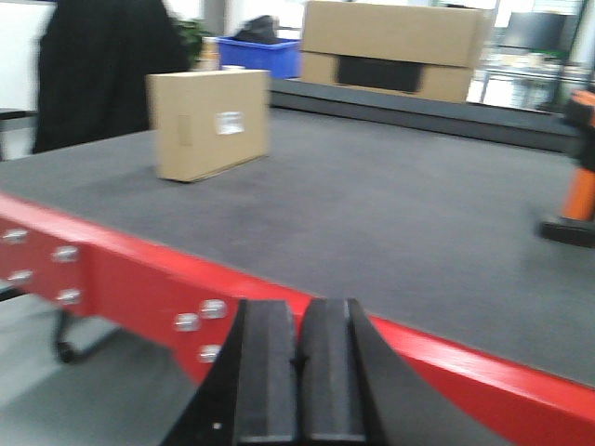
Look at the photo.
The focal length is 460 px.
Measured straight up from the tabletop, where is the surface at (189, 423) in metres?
0.171
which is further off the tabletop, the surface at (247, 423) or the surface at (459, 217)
surface at (247, 423)
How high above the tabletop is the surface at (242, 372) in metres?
0.171
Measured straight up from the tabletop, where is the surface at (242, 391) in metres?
0.171
